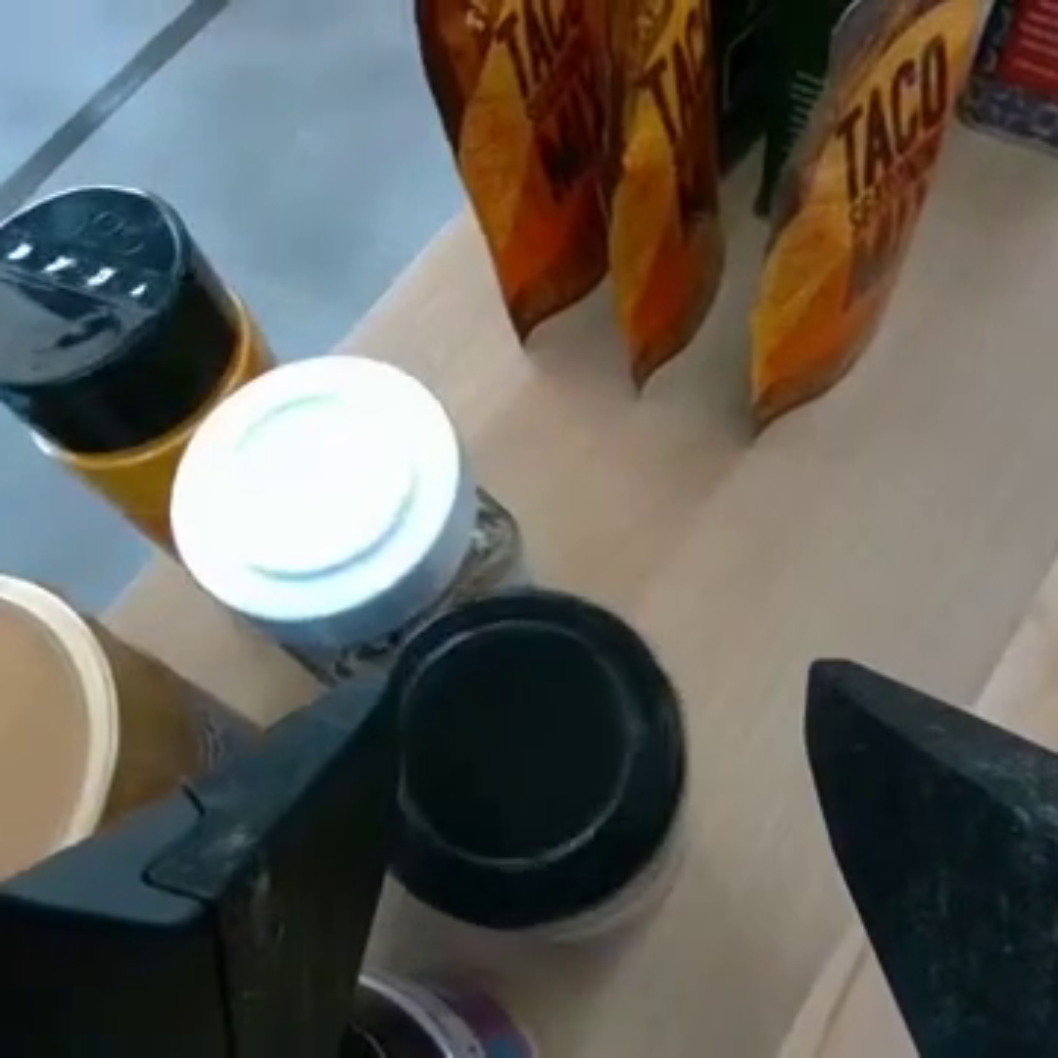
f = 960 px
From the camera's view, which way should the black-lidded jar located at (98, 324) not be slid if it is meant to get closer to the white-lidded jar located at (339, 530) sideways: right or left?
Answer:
left
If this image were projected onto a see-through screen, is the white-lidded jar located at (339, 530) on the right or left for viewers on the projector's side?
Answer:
left
